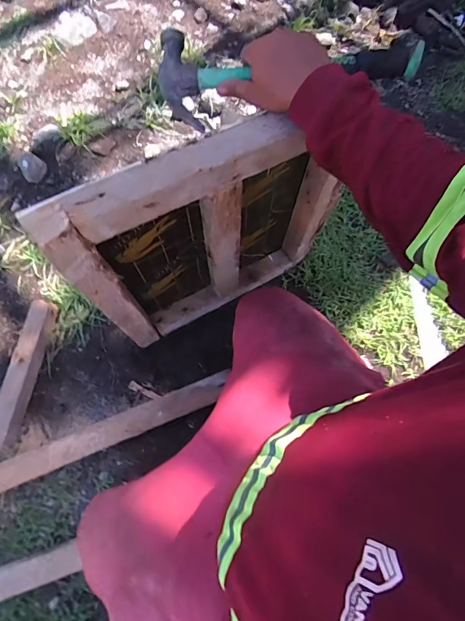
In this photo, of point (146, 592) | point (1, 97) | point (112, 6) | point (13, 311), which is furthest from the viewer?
point (112, 6)

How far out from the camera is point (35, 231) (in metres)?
0.404

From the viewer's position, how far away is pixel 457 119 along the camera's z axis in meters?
1.118

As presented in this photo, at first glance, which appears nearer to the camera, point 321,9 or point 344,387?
point 344,387

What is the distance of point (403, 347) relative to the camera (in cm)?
86.1

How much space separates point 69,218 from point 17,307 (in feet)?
2.219

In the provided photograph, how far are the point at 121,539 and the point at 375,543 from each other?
1.572ft

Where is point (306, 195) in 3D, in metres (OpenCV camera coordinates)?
(0.131, -0.204, 0.676)

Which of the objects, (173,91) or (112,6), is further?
(112,6)

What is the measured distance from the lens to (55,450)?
0.757 metres

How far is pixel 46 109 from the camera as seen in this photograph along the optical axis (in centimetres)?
113.5

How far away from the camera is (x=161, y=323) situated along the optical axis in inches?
33.33

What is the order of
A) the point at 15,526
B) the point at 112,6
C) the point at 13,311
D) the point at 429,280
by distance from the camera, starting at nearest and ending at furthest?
the point at 429,280, the point at 15,526, the point at 13,311, the point at 112,6

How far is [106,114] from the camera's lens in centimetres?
114.0

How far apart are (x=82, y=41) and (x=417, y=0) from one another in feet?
3.908

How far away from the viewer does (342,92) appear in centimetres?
39.5

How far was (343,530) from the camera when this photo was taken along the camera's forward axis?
23.4cm

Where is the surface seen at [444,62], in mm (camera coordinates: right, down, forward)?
(695, -810, 1224)

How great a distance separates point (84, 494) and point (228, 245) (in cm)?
59.5

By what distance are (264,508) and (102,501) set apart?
0.436 m

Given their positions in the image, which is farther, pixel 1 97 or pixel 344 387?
pixel 1 97

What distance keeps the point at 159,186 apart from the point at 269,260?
1.664 feet

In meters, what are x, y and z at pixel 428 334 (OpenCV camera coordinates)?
(0.441, 0.052, 0.867)
